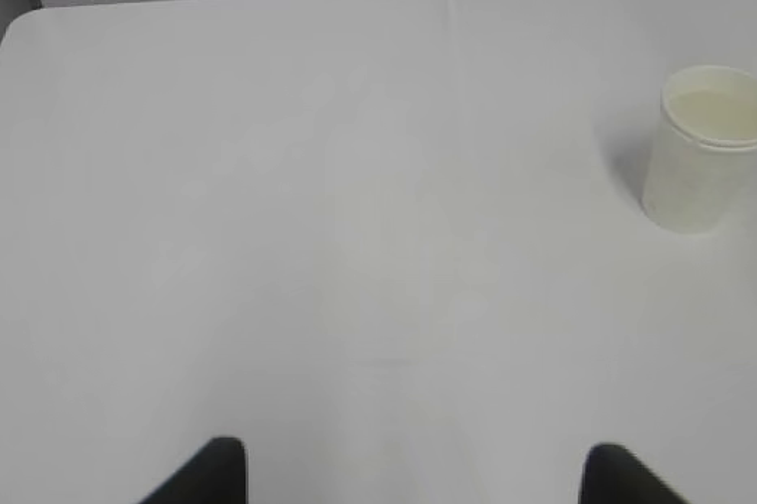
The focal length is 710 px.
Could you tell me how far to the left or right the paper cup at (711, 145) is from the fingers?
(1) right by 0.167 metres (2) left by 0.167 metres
(1)
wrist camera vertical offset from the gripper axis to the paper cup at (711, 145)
up by 0.003 metres
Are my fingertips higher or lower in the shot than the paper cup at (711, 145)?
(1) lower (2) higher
(1)
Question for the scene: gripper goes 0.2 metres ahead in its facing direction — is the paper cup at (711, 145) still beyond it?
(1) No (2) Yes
(2)
